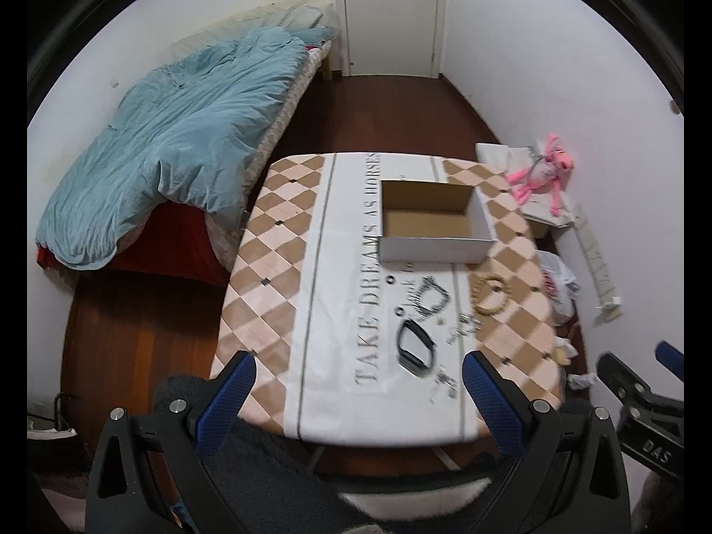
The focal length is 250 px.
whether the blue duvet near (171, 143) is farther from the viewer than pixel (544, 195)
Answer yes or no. No
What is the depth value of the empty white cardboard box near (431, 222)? 43.9 cm
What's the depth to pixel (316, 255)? 41.8 cm
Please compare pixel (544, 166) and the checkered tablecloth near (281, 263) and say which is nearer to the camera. The checkered tablecloth near (281, 263)
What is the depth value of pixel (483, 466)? 29.6 cm
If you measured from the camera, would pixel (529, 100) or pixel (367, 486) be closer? Pixel (367, 486)
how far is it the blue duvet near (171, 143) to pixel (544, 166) 119.0 cm
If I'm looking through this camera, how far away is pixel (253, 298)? 38.7 cm
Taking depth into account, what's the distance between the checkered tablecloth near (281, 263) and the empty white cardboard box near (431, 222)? 27.5 cm
